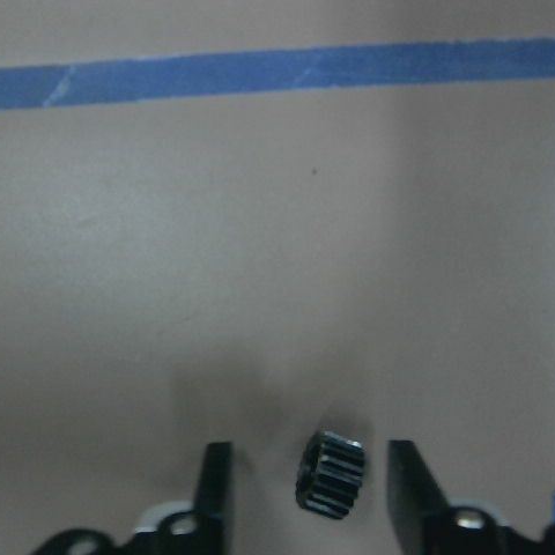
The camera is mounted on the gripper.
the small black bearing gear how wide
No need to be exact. About 19 millimetres.
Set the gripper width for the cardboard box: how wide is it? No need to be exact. There isn't a cardboard box in this view.
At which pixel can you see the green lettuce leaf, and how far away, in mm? No green lettuce leaf in view, so I can't say.
